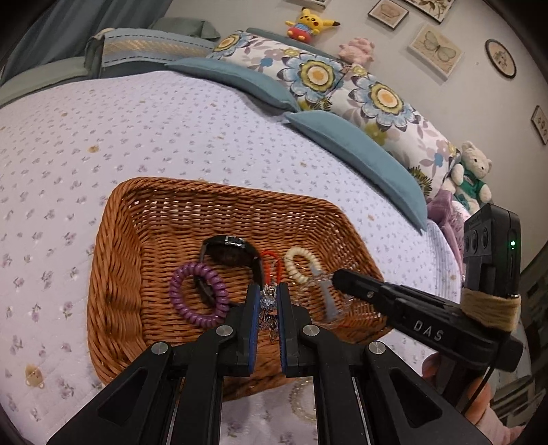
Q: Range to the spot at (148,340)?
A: 13.3 centimeters.
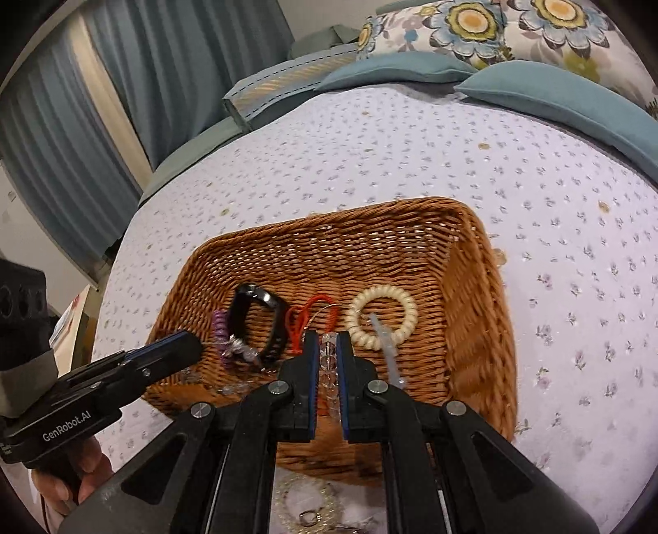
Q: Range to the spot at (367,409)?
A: 7.3 centimeters.
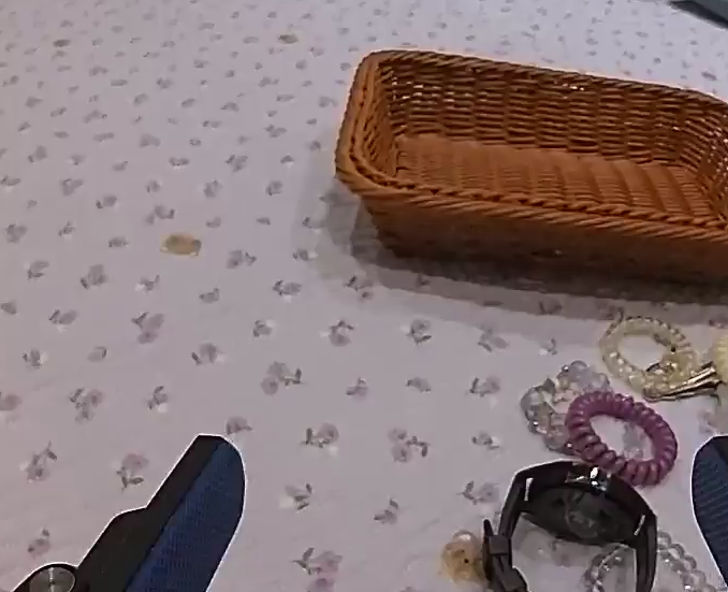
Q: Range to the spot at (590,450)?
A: 26.6 centimeters.
